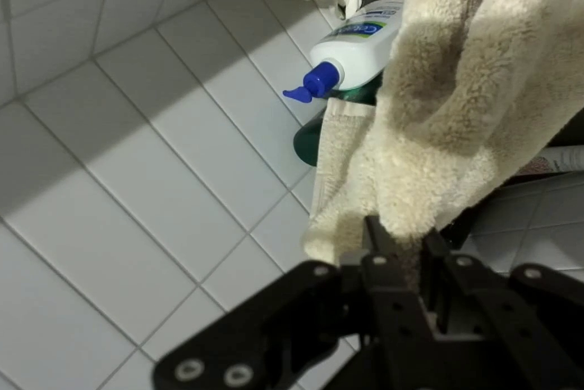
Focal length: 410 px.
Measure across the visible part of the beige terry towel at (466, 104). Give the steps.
Actual size ≈ 6.4 cm
Endpoints: (397, 36), (526, 163)
Apparent size = √((526 − 397)² + (163 − 36)²) = 181 px
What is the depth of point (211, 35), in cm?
45.9
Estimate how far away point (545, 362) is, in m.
0.08
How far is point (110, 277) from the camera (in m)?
0.36
